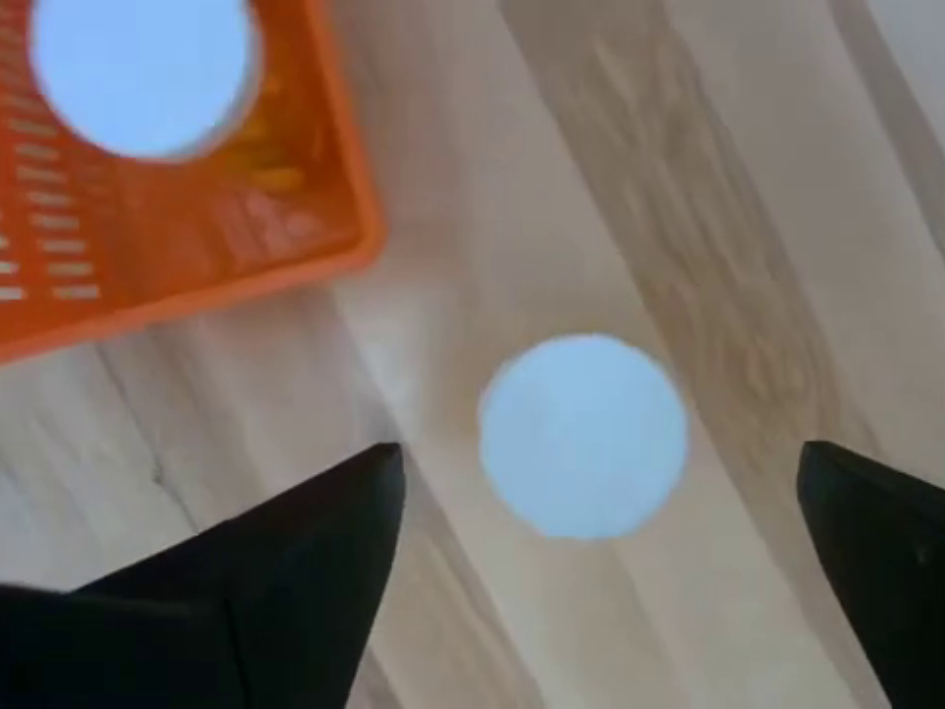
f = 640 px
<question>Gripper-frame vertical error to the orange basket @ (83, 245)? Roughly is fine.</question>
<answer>Up by 1 inch.</answer>
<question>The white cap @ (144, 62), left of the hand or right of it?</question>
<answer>Left.</answer>
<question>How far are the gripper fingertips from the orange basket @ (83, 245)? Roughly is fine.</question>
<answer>7 inches.</answer>
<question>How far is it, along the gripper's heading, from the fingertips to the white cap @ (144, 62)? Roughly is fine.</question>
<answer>2 inches.</answer>
